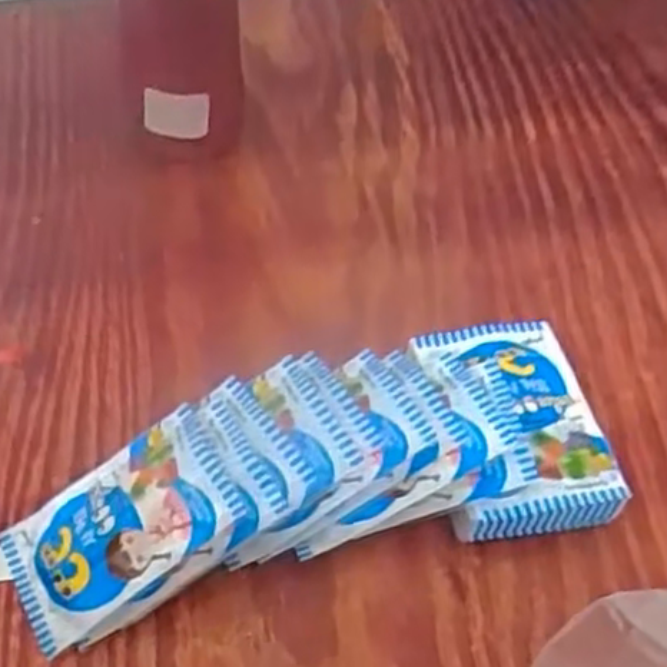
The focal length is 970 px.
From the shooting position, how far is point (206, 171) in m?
0.577

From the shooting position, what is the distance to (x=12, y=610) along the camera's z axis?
38.1cm

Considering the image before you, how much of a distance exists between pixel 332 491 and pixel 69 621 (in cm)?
12.1

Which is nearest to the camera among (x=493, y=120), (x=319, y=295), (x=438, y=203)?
(x=319, y=295)

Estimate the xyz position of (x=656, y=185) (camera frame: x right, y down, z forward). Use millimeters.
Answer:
(184, -81, 601)

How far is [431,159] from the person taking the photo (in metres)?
0.605

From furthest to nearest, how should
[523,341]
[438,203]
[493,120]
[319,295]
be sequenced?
[493,120] → [438,203] → [319,295] → [523,341]

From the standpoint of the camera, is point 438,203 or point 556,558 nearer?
point 556,558

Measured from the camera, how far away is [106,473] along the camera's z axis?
1.332ft

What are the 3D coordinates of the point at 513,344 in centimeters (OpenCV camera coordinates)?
(8.3, 0.7, 46.6)

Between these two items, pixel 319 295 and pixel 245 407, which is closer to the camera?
pixel 245 407

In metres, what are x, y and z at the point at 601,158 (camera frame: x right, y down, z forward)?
(0.159, -0.101, 0.623)

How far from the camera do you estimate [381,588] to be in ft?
1.311

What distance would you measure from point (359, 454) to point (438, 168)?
25.1 centimetres

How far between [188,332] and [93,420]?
0.075 metres

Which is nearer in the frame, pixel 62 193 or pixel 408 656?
pixel 408 656

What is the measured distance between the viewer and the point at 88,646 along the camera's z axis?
0.372 meters

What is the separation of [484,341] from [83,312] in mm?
201

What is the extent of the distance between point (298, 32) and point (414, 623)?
0.447 metres

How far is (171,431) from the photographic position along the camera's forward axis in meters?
0.403

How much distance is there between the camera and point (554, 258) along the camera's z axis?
1.853ft

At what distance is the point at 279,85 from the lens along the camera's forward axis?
64.7 centimetres

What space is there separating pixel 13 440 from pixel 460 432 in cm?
20.5
